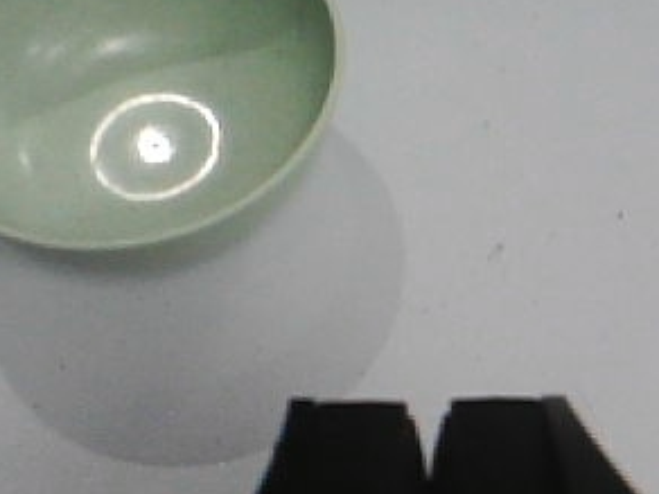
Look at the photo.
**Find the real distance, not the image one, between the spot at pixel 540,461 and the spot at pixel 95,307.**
28.3 centimeters or so.

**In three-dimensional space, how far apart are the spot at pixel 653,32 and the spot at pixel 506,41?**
Close to 5.6 centimeters.

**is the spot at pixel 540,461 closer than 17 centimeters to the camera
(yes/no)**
yes

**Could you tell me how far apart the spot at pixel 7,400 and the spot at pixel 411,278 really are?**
Approximately 13.2 centimeters.

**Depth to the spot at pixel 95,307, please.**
Its depth is about 36.9 centimeters.

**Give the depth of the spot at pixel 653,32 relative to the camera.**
The spot at pixel 653,32 sits about 41.1 centimeters away.

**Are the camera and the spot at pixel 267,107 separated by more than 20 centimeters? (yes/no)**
yes

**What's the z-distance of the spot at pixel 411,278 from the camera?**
Maybe 36.8 centimeters.

